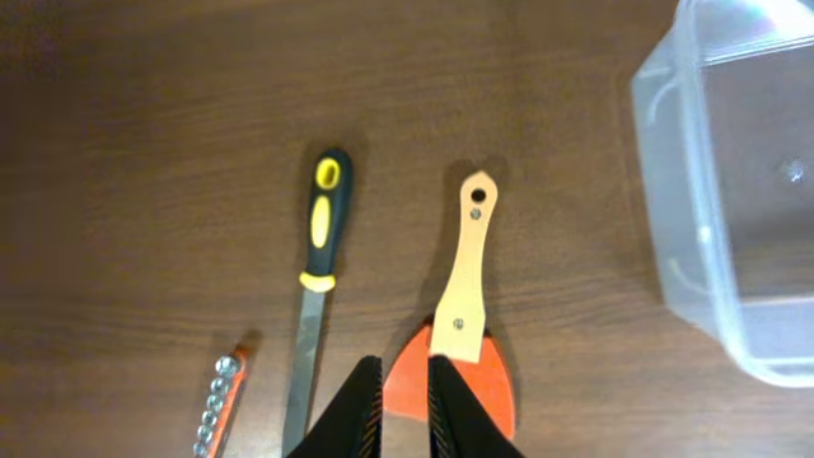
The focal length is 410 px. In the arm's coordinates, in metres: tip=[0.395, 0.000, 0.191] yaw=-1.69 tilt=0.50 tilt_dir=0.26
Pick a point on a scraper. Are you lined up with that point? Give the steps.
Scraper: pixel (464, 272)
Going straight down, the gripper lands at: (461, 282)
Error right in the image ≈ 0.003 m
Error up in the image ≈ 0.006 m
Image right, in the arm's axes = (cos(yaw), sin(yaw)) = (cos(-1.69), sin(-1.69)) = (-0.119, -0.993)
Image up, in the arm's axes = (-sin(yaw), cos(yaw)) = (0.993, -0.119)
Move = error right * image right + error up * image up = 0.003 * (-0.119, -0.993) + 0.006 * (0.993, -0.119) = (0.006, -0.004) m
Target = tip + move = (0.395, 0.000) + (0.006, -0.004) = (0.401, -0.004) m
Length of the move = sqrt(0.006^2 + (-0.004)^2) = 0.007 m
Lined up (within 0.02 m)? 0.007 < 0.02, so yes
